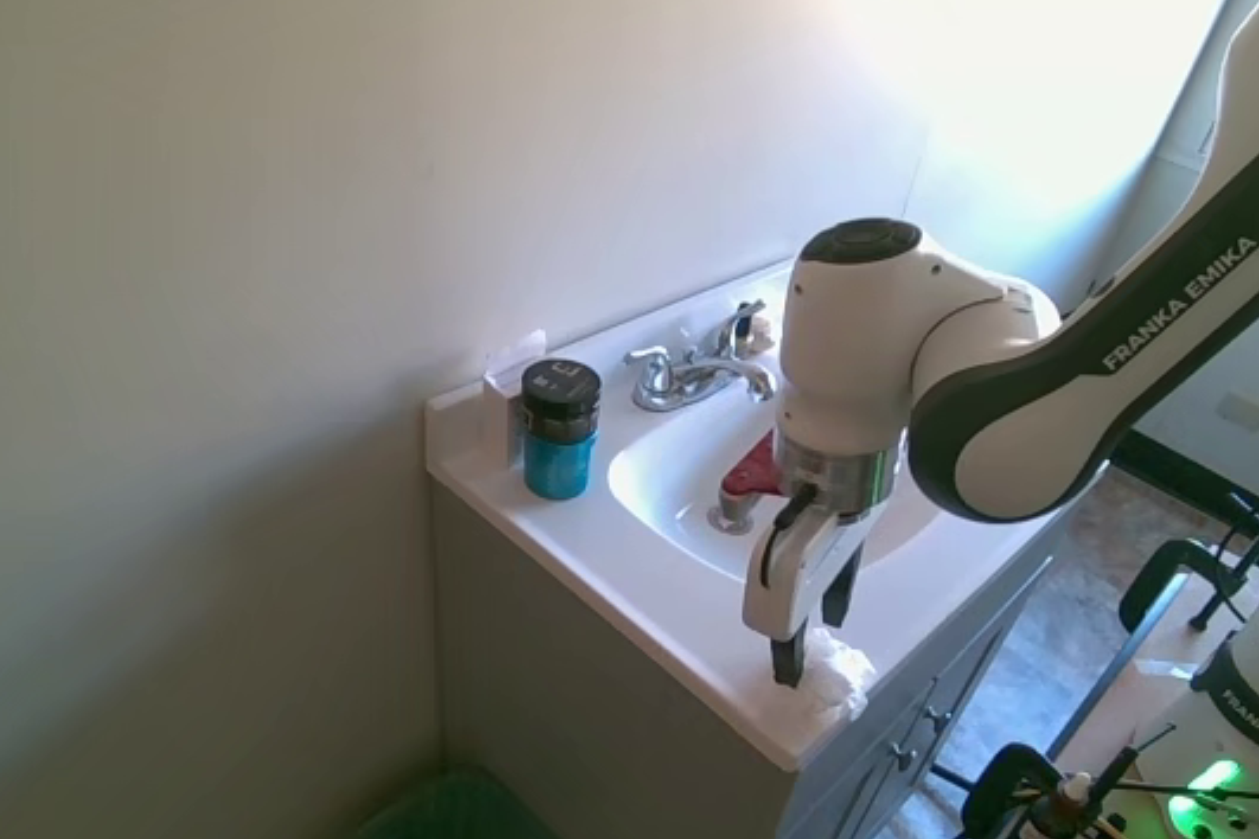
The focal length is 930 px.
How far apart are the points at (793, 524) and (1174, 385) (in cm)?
23.4
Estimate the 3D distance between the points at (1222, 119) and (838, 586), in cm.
42.0
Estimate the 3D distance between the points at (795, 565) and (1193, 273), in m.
0.271
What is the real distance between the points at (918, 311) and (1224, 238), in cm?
16.2
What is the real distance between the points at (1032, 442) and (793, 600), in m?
0.195
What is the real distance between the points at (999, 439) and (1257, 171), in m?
0.160
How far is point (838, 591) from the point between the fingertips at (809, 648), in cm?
5.3
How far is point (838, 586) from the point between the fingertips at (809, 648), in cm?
5.6
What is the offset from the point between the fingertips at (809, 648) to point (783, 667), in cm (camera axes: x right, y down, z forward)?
-2.8, 0.9, -4.9
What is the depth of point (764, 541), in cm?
60.9
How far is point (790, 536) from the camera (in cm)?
60.8
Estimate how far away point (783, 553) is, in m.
0.602
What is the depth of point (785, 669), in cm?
71.8
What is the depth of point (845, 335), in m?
0.545
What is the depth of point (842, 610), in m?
0.778
